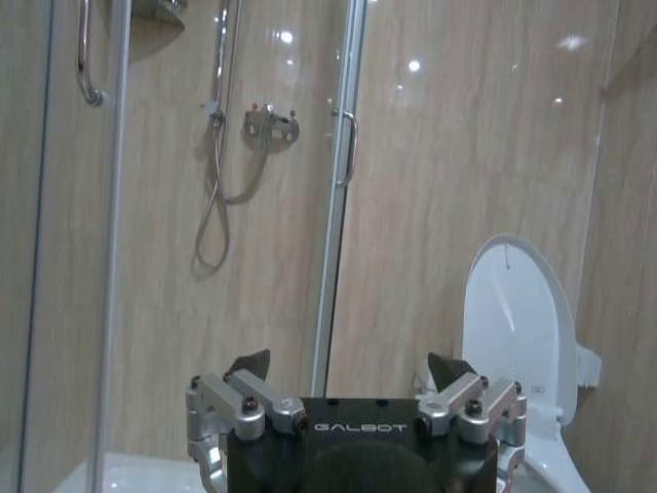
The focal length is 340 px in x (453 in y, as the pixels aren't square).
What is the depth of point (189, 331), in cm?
129.6
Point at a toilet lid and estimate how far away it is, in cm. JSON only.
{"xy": [518, 329], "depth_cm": 115.9}
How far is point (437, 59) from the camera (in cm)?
139.1
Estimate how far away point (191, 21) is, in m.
1.283
